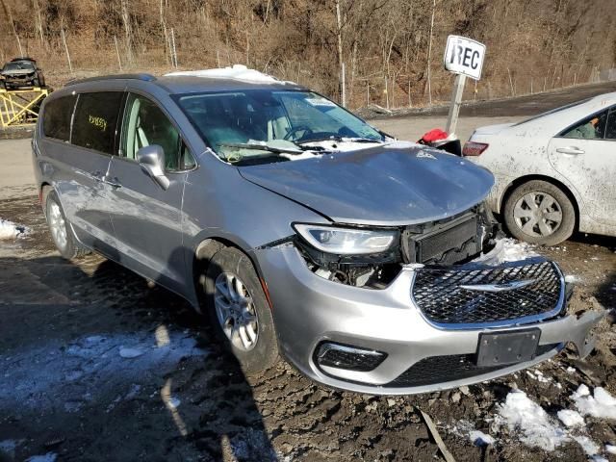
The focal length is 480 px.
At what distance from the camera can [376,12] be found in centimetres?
3048

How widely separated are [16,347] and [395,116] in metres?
18.9

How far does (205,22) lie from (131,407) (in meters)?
36.5

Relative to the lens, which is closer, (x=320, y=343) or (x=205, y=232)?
(x=320, y=343)

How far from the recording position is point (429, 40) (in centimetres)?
3194

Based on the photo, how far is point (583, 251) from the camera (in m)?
4.89

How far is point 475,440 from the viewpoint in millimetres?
2436

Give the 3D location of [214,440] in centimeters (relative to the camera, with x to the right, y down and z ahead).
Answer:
(-48, 107, 246)

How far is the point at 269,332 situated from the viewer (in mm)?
2635

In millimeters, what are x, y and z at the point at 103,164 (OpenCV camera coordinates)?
(-1624, -531, 3832)

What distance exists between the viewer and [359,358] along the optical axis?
2.36m

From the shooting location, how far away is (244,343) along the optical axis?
9.45 feet

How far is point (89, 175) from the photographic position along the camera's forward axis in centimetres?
402

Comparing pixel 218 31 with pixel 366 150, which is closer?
pixel 366 150

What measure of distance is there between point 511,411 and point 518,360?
1.44ft

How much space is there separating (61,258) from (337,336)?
3.99m

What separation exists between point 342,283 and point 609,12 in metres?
62.9

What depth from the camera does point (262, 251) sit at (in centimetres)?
253

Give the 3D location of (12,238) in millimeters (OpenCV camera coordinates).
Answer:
(-3632, 89, 5922)

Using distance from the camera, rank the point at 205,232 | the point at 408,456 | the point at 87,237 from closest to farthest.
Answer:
1. the point at 408,456
2. the point at 205,232
3. the point at 87,237

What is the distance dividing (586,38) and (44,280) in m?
56.5

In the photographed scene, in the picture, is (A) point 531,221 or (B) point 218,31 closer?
(A) point 531,221

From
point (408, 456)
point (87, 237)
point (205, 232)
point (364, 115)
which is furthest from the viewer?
point (364, 115)
